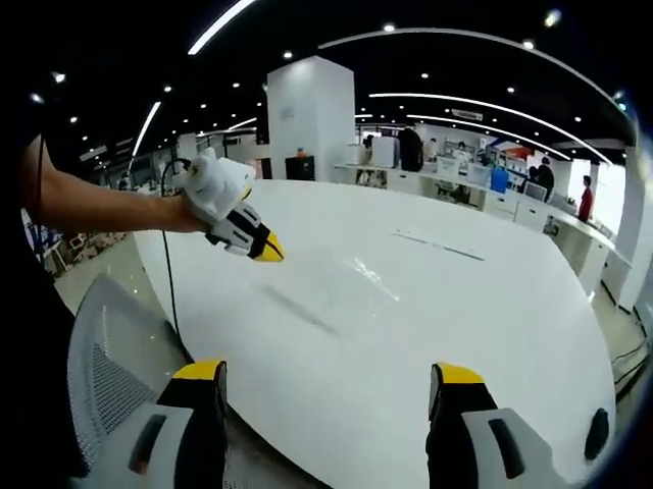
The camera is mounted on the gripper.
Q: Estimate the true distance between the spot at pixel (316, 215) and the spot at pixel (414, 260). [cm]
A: The real-world distance between the spot at pixel (316, 215) and the spot at pixel (414, 260) is approximately 40.9 cm.
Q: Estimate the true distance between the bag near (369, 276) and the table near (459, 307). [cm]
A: The real-world distance between the bag near (369, 276) and the table near (459, 307) is approximately 18.8 cm.
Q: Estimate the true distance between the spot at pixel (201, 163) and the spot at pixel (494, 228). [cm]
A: The real-world distance between the spot at pixel (201, 163) and the spot at pixel (494, 228) is approximately 96.4 cm.
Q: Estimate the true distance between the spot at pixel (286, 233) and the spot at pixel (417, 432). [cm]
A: The real-world distance between the spot at pixel (286, 233) and the spot at pixel (417, 432) is approximately 57.6 cm.
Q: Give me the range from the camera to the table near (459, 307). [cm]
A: From the viewpoint of this photo, the table near (459, 307) is 33.3 cm away.
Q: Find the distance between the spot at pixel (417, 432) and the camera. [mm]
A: From the lens, the spot at pixel (417, 432) is about 163 mm away.
